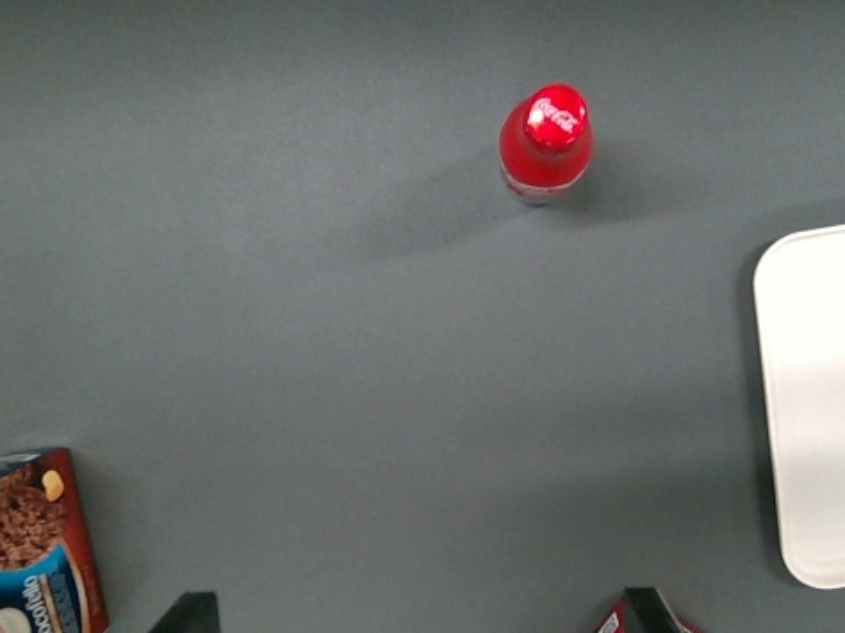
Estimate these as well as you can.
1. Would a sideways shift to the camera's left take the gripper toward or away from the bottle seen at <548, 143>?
away from
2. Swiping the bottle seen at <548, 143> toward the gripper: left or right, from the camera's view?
left
